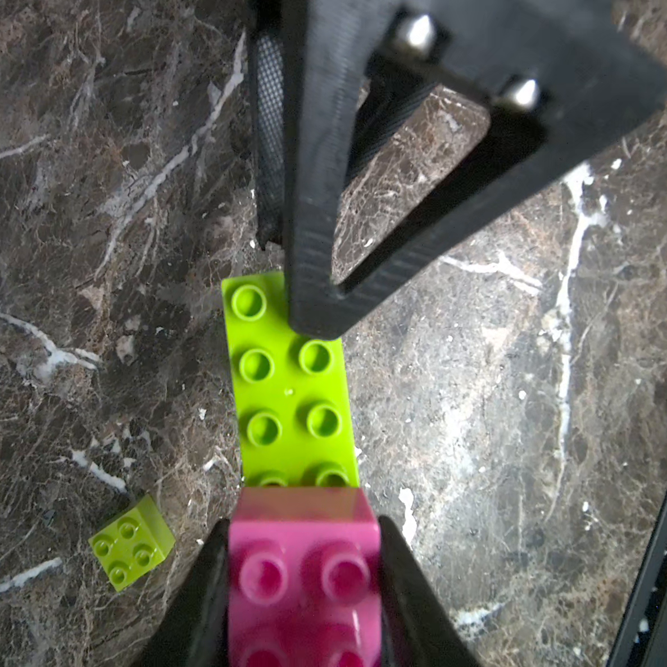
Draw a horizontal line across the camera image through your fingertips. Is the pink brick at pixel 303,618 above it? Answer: No.
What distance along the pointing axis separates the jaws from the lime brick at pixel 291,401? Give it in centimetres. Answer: 2.0 centimetres.
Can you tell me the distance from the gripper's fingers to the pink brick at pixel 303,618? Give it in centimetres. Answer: 2.5 centimetres.
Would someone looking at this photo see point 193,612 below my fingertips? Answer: Yes.
